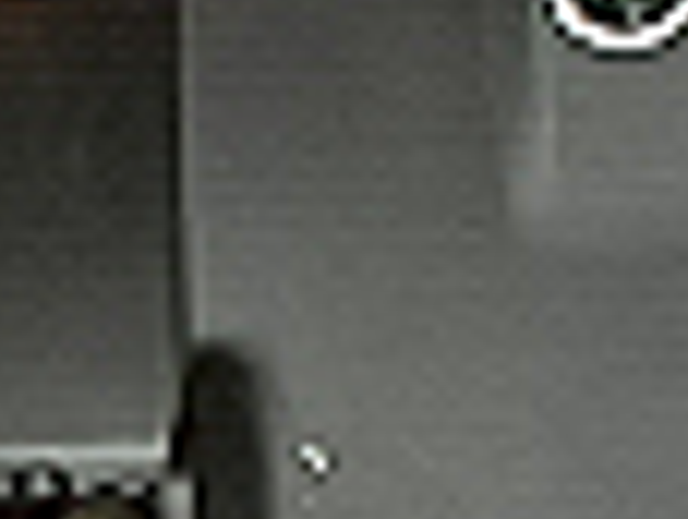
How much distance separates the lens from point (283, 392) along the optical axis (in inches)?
16.17

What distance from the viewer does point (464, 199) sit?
418 millimetres

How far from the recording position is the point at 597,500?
15.37 inches

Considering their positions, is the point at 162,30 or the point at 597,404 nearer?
the point at 597,404

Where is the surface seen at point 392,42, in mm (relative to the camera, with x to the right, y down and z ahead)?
(17, -83, 432)

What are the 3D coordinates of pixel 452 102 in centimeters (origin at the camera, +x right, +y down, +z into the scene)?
(3.9, -5.9, 42.5)

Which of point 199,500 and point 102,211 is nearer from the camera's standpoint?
point 199,500

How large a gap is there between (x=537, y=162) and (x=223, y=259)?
0.121m

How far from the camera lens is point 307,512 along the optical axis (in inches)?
15.73

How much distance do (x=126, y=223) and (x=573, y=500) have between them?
207 mm

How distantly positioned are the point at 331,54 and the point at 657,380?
0.555 feet

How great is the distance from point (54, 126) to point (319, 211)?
14.2 centimetres

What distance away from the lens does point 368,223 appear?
420mm

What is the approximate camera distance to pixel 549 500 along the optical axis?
0.392 m

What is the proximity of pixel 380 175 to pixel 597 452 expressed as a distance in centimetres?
12.6

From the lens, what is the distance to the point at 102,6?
50.2 centimetres

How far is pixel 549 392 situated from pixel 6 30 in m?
0.302

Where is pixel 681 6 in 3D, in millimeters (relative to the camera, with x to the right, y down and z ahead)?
(117, -90, 417)

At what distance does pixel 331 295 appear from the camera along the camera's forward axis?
0.417 metres

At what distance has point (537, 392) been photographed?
40.1 cm
